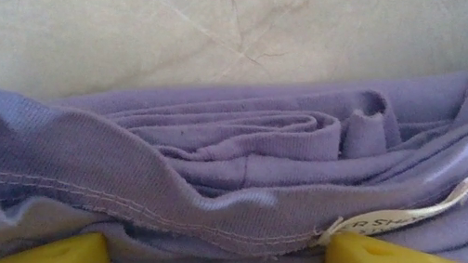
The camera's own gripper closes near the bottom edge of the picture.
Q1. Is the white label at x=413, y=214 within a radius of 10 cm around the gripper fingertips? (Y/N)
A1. Y.

